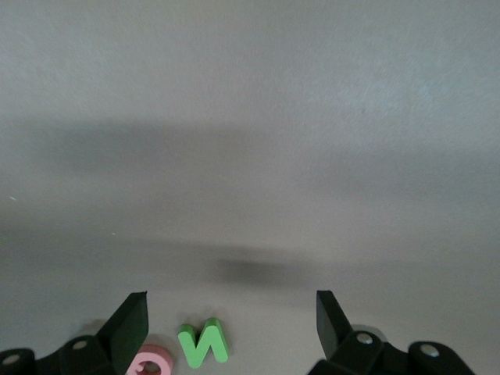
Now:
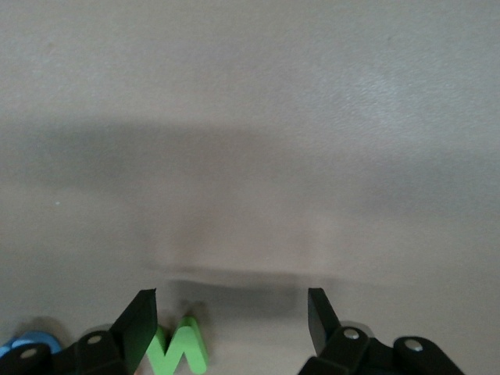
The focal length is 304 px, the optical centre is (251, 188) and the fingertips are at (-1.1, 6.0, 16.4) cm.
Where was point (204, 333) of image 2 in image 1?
[225, 330]
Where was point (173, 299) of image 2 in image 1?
[201, 305]
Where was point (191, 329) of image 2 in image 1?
[216, 327]
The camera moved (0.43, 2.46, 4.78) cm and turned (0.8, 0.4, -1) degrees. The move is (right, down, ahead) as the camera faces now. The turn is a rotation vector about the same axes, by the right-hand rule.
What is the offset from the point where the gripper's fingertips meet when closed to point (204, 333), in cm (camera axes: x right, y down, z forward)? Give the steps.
Same point in image 1: (225, 330)
Lens distortion: small
Without the rotation = (225, 330) rotated by (-0.8, -0.4, 1) degrees = (220, 335)
Shift in x = 220 − 204 = 16 px
Pixels from centre = 220 − 251 = -31 px
Depth = (focal length × move right − pixels from centre × move ahead) ÷ shift = (304 × 0.43 − (-31) × 4.78) ÷ 16 = (130.72 − (-148.18)) ÷ 16 = 278.9 ÷ 16 = 17.4 cm
Right of the camera = (x − centre x) × depth ÷ focal length = (204 − 251) × 17.4 ÷ 304 = -2.7 cm
Down from the camera = (y − centre y) × depth ÷ focal length = (333 − 188) × 17.4 ÷ 304 = 8.3 cm
From the fingertips = (right, down, depth) − fingertips = (-2.7, 8.3, 17.4) − (-1.1, 6.0, 16.4) = (-1.6, 2.3, 1.0) cm
Between the fingers? no
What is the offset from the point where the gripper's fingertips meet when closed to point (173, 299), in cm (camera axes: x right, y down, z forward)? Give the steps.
Same point in image 1: (201, 305)
Lens distortion: small
Without the rotation = (201, 305) rotated by (-0.8, -0.4, 1) degrees = (196, 309)
Shift in x = 196 − 173 = 23 px
Pixels from centre = 196 − 251 = -55 px
Depth = (focal length × move right − pixels from centre × move ahead) ÷ shift = (304 × 0.43 − (-55) × 4.78) ÷ 23 = (130.72 − (-262.9)) ÷ 23 = 393.62 ÷ 23 = 17.1 cm
Right of the camera = (x − centre x) × depth ÷ focal length = (173 − 251) × 17.1 ÷ 304 = -4.4 cm
Down from the camera = (y − centre y) × depth ÷ focal length = (299 − 188) × 17.1 ÷ 304 = 6.2 cm
From the fingertips = (right, down, depth) − fingertips = (-4.4, 6.2, 17.1) − (-1.1, 6.0, 16.4) = (-3.3, 0.2, 0.7) cm
Between the fingers? maybe
